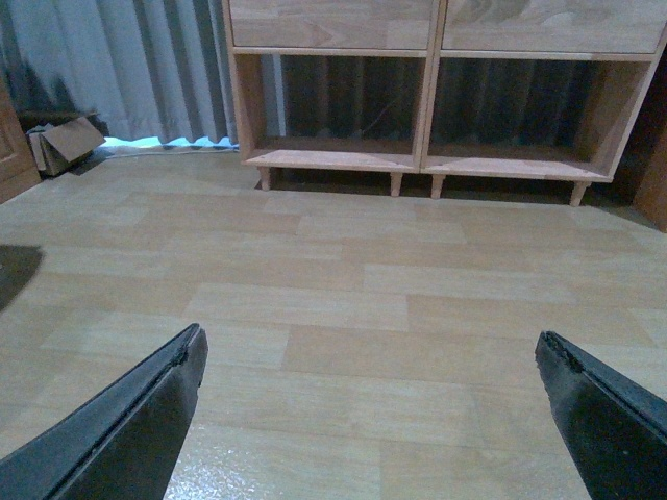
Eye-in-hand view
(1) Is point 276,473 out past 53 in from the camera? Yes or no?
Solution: No.
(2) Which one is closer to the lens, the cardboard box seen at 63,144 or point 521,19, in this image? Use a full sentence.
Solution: Comparing the cardboard box seen at 63,144 and point 521,19, the smaller distance from the camera belongs to point 521,19.
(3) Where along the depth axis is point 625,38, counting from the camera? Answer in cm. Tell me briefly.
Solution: Measured from the camera, point 625,38 is 107 cm away.
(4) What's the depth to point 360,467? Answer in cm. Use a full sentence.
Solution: Seen from the camera, point 360,467 lies at a depth of 61 cm.
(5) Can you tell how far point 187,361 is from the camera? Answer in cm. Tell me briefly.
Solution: In camera coordinates, point 187,361 has a depth of 9 cm.
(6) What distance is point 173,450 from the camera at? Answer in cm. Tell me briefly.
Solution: Looking through the camera, point 173,450 is about 9 cm away.
